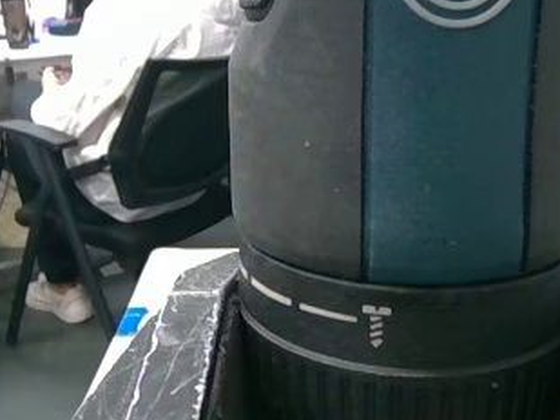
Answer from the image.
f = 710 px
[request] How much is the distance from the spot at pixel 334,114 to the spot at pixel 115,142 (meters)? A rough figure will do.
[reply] ~1.51 meters
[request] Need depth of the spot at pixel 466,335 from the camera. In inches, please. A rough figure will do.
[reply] ~3 inches
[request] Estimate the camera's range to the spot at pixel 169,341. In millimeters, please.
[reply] ~74 millimeters
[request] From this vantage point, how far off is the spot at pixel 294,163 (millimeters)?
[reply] ~69 millimeters
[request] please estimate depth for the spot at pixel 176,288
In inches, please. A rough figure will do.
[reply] ~3 inches
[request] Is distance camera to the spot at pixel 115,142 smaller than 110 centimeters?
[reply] no
